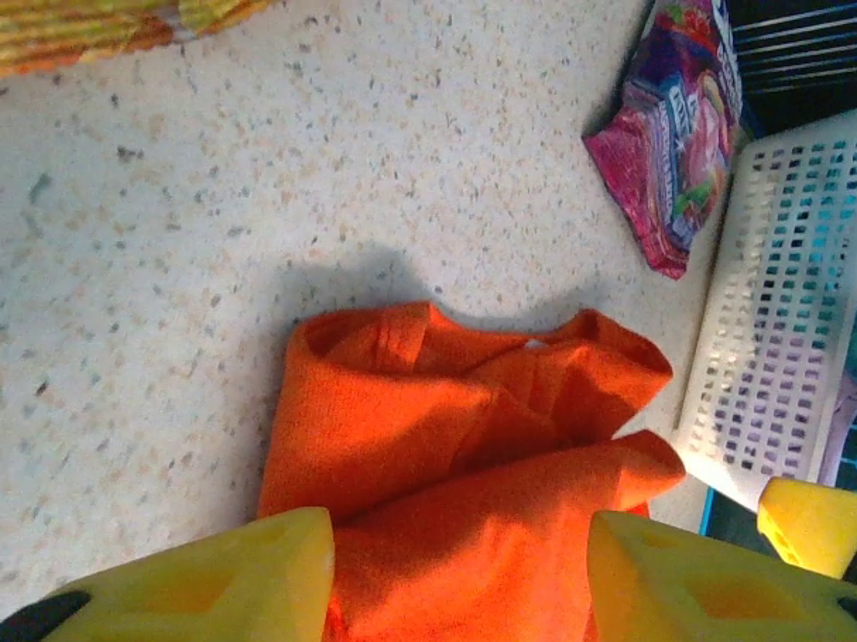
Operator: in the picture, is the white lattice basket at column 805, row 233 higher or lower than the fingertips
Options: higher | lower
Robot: higher
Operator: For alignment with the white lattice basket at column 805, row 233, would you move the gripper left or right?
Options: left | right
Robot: right
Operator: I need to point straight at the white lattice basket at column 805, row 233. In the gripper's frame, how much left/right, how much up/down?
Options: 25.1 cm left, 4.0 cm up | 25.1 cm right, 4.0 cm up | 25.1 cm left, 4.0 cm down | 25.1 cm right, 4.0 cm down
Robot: 25.1 cm right, 4.0 cm down
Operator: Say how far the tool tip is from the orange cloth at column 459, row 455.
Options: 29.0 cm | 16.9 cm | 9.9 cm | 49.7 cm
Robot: 9.9 cm
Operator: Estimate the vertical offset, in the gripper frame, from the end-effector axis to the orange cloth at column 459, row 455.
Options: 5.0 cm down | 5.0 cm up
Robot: 5.0 cm down
